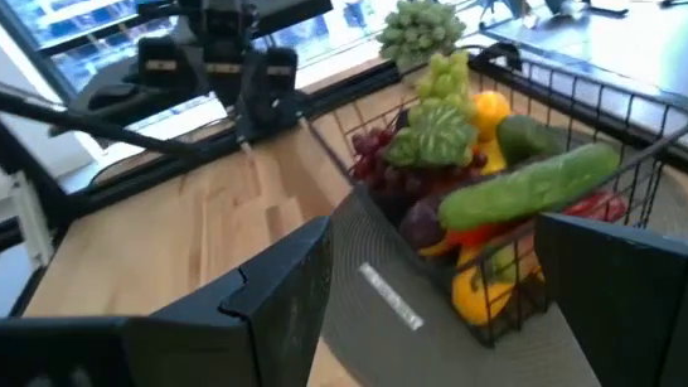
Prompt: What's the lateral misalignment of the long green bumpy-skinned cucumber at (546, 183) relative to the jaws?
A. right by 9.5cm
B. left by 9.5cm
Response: A. right by 9.5cm

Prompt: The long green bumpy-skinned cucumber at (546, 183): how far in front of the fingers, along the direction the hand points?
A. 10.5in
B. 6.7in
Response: B. 6.7in

